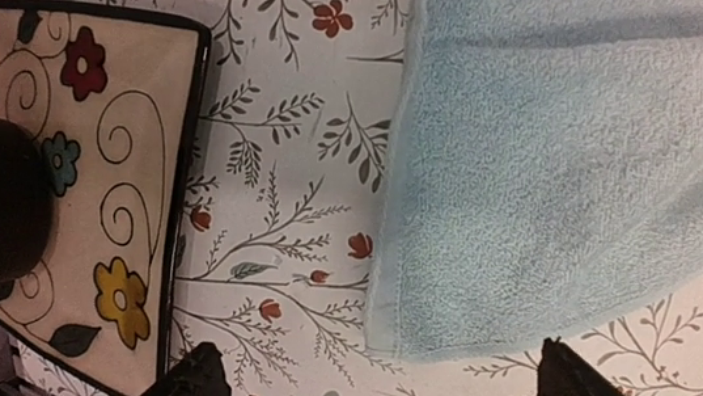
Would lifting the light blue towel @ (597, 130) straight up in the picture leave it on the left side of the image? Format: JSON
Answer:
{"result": "no"}
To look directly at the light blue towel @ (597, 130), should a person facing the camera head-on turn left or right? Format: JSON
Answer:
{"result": "left"}
